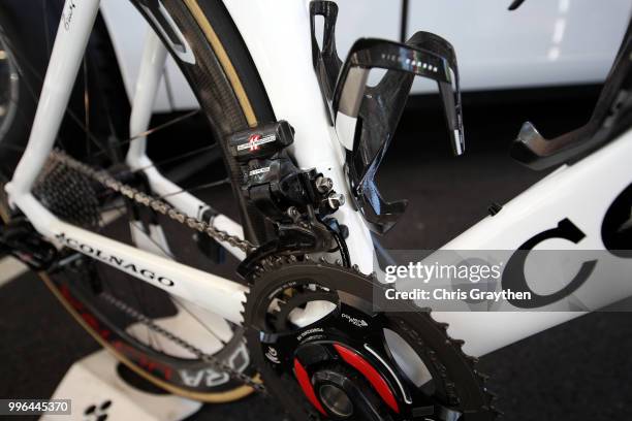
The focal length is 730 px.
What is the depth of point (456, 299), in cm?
57.2
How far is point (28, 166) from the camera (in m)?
0.69
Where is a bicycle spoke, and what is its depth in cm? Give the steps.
Location: (152, 130)
Endpoints: (93, 156), (198, 110)
Span in pixels = √((198 − 93)² + (156 − 110)²) = 115 px
Physical span ≈ 12.0 cm
Depth = focal length × physical span / span in pixels = 730 × 12.0 / 115 = 76.2 cm
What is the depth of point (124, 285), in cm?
101.1
